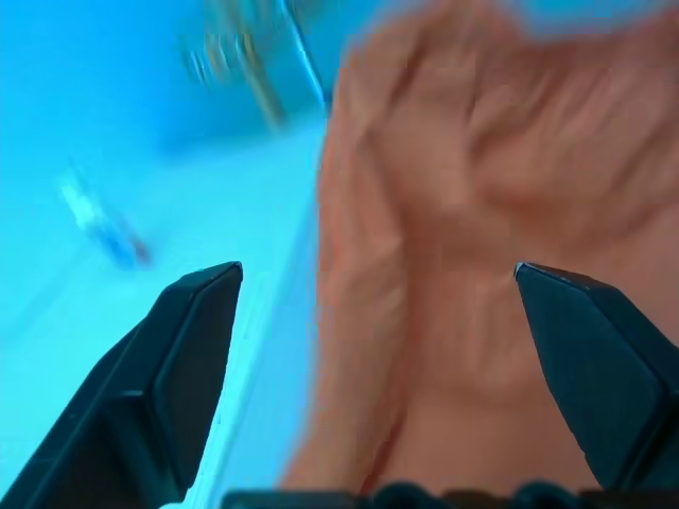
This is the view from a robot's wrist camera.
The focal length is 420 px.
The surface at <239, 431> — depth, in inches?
12.3
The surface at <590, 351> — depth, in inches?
3.0
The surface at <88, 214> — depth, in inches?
21.4
